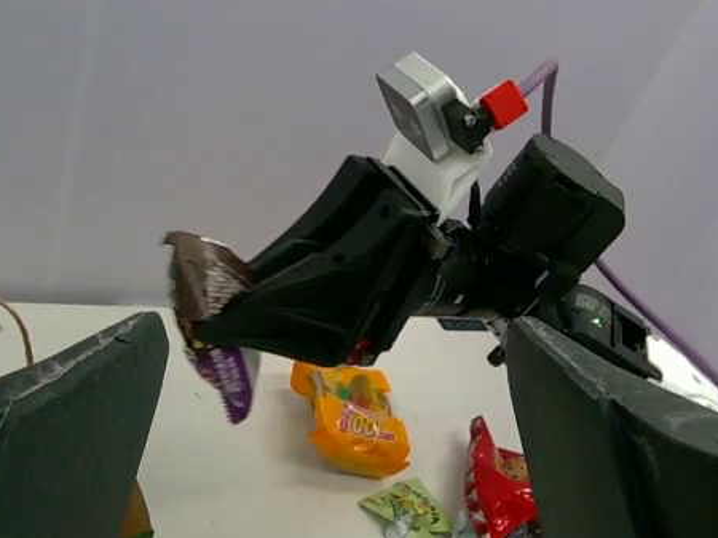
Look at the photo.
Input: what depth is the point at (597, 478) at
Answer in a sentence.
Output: The distance between the lens and the point at (597, 478) is 9.3 centimetres.
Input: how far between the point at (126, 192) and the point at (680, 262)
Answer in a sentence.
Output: Between the point at (126, 192) and the point at (680, 262), the distance is 79.4 centimetres.
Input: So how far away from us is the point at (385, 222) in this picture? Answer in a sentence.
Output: The estimated depth of the point at (385, 222) from the camera is 30.0 centimetres.
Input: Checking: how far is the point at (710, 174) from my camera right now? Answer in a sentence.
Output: The camera sees the point at (710, 174) at a depth of 89.8 centimetres.
